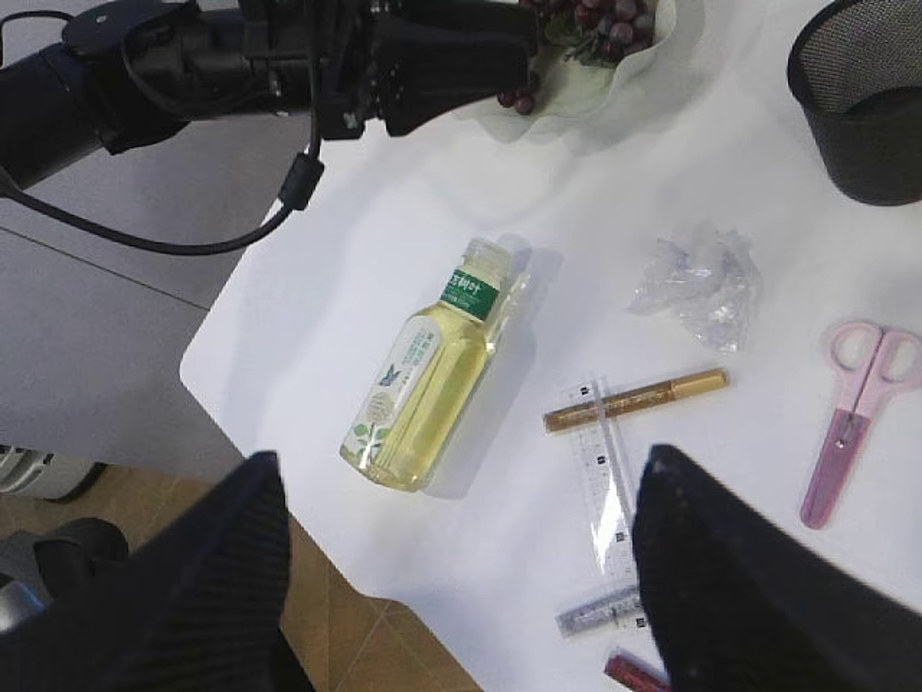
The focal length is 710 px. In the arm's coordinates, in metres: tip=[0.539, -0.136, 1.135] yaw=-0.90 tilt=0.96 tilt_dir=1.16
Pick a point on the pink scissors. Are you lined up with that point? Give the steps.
Pink scissors: pixel (869, 385)
Going straight down, the gripper lands at: (801, 556)
Offset right in the picture ≈ 0.053 m
Offset up in the picture ≈ 0.091 m
Picture right, in the arm's axes = (cos(yaw), sin(yaw)) = (cos(-0.90), sin(-0.90)) = (0.622, -0.783)
Picture up, in the arm's axes = (-sin(yaw), cos(yaw)) = (0.783, 0.622)
Move = offset right × picture right + offset up × picture up = 0.053 × (0.622, -0.783) + 0.091 × (0.783, 0.622) = (0.104, 0.015) m
New position = tip + move = (0.539, -0.136) + (0.104, 0.015) = (0.643, -0.121) m
Distance to move = √(0.104² + 0.015²) = 0.105 m
Lined up (within 0.02 m)? 0.105 ≥ 0.02, so no
